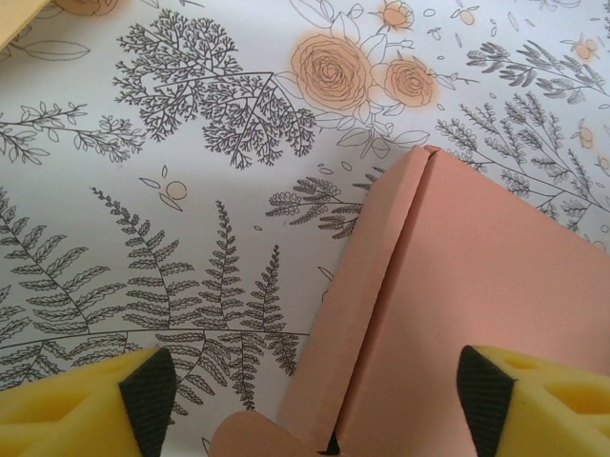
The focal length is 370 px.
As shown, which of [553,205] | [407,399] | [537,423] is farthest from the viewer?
[553,205]

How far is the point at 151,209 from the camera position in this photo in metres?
0.14

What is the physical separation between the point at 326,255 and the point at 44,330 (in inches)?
3.97

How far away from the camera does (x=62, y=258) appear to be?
0.12 metres

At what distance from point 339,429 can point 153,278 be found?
7.9 cm

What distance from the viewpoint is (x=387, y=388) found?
0.350ft

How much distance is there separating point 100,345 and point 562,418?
0.13 metres

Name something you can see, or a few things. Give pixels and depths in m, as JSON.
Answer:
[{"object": "box", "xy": [467, 305], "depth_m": 0.120}]

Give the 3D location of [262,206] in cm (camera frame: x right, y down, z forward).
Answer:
(-1.8, -0.9, 14.9)

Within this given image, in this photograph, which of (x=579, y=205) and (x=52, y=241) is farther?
(x=579, y=205)

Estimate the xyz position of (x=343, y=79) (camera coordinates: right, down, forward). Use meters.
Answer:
(0.017, -0.070, 0.174)

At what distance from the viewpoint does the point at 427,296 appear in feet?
0.38

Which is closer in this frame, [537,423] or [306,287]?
[537,423]

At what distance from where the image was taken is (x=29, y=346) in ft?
0.38

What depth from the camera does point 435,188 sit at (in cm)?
12.5

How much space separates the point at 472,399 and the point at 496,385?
12mm

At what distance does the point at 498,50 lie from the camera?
0.693 ft

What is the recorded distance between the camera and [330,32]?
177mm
